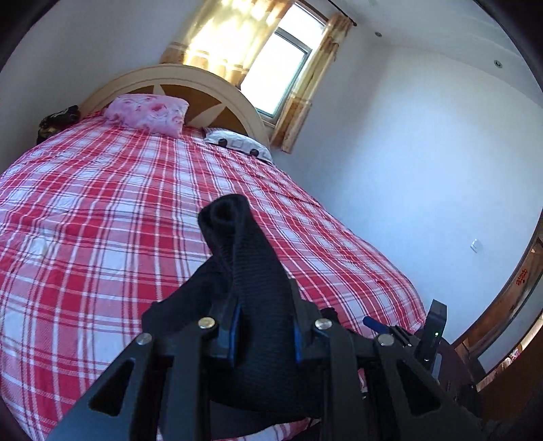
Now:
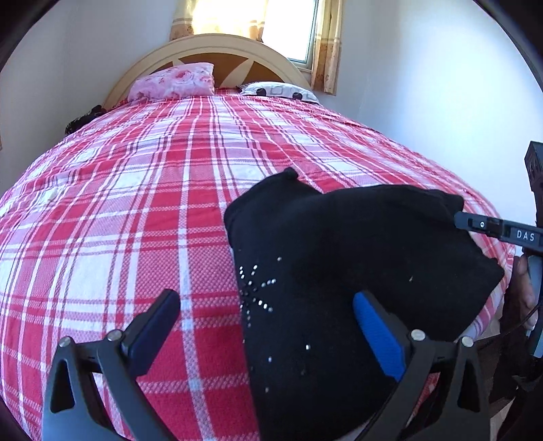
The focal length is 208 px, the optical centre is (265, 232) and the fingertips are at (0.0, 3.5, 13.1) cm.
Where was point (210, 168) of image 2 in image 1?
[173, 262]
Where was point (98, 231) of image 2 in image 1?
[104, 312]
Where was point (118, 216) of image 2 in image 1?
[115, 300]
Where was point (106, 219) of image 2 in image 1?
[106, 301]
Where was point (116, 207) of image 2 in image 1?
[111, 291]
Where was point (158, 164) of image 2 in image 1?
[134, 247]
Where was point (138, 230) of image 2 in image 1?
[134, 318]
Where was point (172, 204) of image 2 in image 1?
[152, 298]
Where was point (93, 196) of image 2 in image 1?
[87, 270]
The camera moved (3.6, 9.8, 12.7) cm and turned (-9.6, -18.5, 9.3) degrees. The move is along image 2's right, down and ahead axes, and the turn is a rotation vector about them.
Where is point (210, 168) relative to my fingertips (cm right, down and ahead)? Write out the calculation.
Match in image 1: (173, 262)
Lens distortion: too large to triangulate
Estimated depth ≈ 27.3 cm
Right of the camera ≈ -7.6 cm
Down from the camera ≈ -9.0 cm
Offset = (right, down, depth) - fingertips = (-7.6, -9.0, 27.3) - (0.0, 3.5, 13.1) = (-7.6, -12.5, 14.2) cm
Between the fingers? no
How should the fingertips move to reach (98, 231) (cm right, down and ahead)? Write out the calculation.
Match in image 1: (104, 312)
Lens distortion: too large to triangulate
Estimated depth ≈ 15.5 cm
Right of the camera ≈ -16.2 cm
Down from the camera ≈ -0.1 cm
Offset = (right, down, depth) - fingertips = (-16.2, -0.1, 15.5) - (0.0, 3.5, 13.1) = (-16.2, -3.6, 2.4) cm
Between the fingers? no
